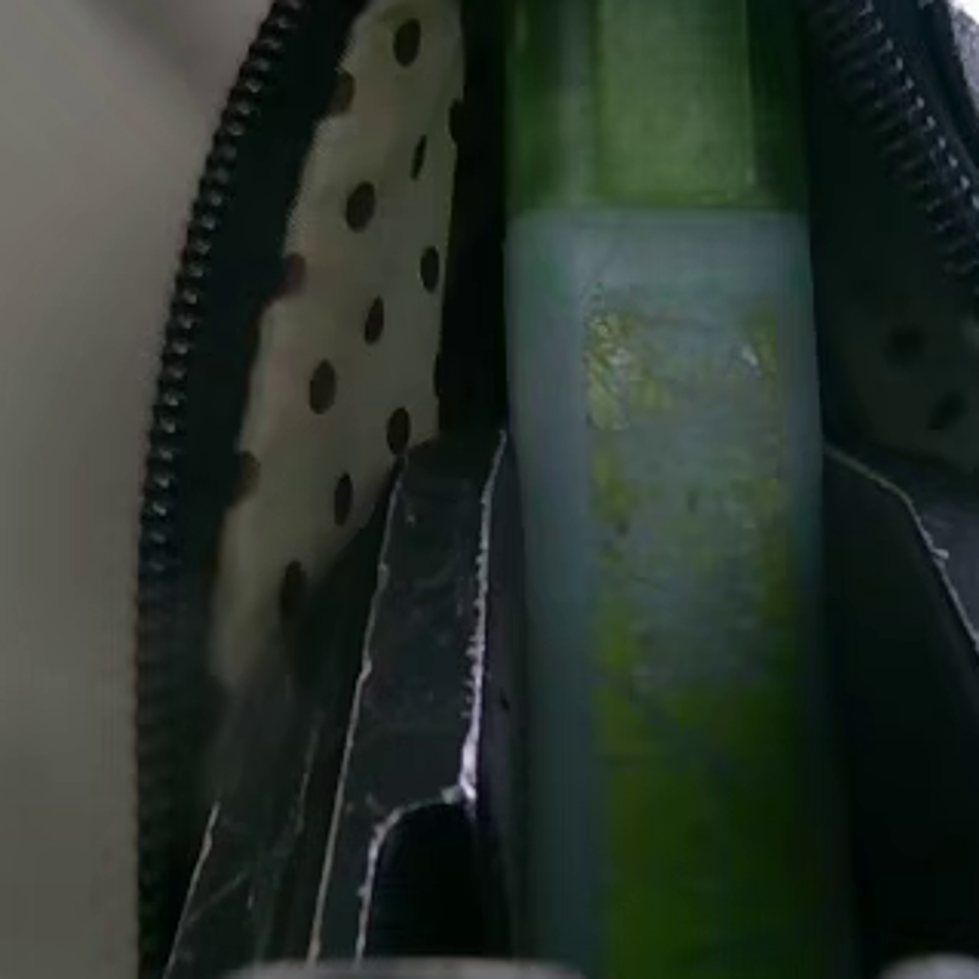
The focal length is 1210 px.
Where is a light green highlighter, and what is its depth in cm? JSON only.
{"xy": [685, 870], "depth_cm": 7.6}
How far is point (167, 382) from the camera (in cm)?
8.1
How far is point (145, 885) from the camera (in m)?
0.073
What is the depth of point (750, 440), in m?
0.081
